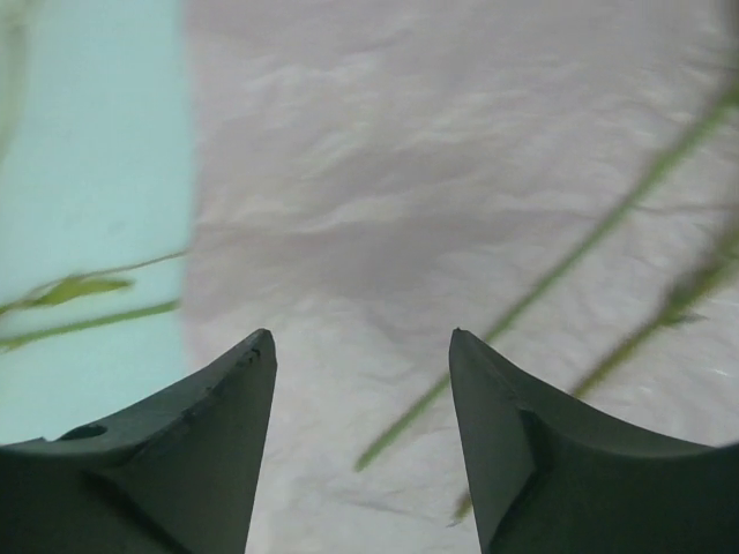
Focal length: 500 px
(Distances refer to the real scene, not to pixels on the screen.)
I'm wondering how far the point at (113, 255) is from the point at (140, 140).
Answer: 0.083 m
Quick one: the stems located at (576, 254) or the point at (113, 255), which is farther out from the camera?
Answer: The point at (113, 255)
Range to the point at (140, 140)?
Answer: 0.342 m
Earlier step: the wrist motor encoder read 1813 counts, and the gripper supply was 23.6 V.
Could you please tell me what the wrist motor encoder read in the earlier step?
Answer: The wrist motor encoder read 1813 counts.
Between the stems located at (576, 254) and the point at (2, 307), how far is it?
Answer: 0.401 m
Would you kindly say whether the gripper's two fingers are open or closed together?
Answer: The gripper's two fingers are open, with a gap between them.
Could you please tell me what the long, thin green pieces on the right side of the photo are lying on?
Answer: They are lying on a whitish, crinkled sheet.
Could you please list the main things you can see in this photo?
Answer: Green stems, whitish crinkled sheet, pale blue surface, gripper fingers
